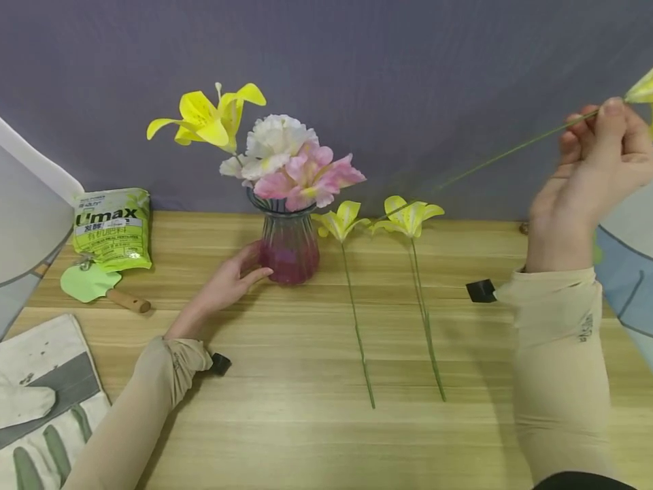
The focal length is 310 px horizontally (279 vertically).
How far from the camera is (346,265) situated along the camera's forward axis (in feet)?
1.893

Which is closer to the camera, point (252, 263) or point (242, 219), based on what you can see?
point (252, 263)

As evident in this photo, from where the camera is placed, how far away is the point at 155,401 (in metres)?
0.360

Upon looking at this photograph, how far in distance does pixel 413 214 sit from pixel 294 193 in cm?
30.5

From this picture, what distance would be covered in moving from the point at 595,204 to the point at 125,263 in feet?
2.117

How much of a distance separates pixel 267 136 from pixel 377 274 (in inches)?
13.12

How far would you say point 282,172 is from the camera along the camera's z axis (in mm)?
352

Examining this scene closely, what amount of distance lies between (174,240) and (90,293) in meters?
0.164

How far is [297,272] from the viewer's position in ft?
1.664

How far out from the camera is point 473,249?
0.598m

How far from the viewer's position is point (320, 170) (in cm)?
38.4

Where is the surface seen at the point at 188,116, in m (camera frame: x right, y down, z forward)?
(-0.155, -0.160, 0.339)

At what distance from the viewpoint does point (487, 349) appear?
0.493 meters

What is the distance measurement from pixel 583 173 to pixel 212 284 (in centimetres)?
45.1

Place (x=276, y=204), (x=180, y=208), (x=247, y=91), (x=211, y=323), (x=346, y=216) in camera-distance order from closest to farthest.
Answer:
(x=247, y=91) → (x=276, y=204) → (x=211, y=323) → (x=346, y=216) → (x=180, y=208)

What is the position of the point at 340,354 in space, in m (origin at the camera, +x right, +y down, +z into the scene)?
(0.022, 0.187, 0.472)

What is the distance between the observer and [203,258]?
0.564 metres

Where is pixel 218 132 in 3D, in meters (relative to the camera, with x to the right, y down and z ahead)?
(-0.099, -0.114, 0.279)

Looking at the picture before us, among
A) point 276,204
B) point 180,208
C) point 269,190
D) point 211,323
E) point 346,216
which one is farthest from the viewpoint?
point 180,208

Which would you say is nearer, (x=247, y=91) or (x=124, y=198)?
(x=247, y=91)

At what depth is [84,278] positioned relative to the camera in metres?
0.514

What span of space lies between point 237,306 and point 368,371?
241mm
